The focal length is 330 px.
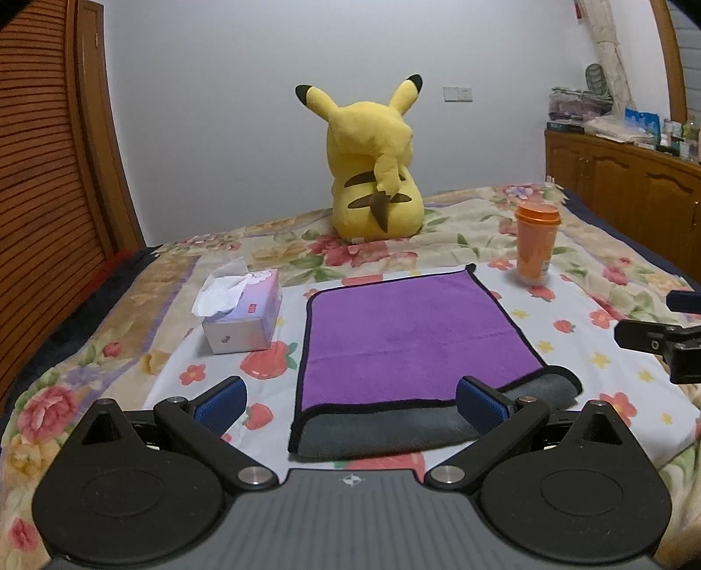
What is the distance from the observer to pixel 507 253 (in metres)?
0.66

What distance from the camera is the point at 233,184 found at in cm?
162.9

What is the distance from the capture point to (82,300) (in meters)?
0.59

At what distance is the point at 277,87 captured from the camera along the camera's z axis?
1388 millimetres

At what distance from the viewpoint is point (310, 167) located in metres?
1.63

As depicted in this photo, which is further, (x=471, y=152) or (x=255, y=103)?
(x=471, y=152)

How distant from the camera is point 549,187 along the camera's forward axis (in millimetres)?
984

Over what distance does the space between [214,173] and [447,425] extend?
1761mm

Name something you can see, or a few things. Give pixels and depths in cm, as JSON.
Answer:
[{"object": "flowered bedspread", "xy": [634, 298], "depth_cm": 44.8}, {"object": "towel", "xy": [408, 333], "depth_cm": 43.5}]

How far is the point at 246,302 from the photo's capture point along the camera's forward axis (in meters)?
0.45

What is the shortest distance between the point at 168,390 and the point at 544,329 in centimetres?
53.0

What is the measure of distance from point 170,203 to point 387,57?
4.800ft

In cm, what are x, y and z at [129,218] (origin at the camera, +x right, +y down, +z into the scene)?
(-131.0, -49.8, 153.3)

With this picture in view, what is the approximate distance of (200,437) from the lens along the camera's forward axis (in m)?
0.07

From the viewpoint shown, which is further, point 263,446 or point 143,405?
point 143,405

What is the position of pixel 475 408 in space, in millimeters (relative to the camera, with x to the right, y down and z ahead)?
(48, 41, 117)

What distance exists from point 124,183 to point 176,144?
398mm

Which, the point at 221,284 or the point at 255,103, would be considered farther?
the point at 255,103
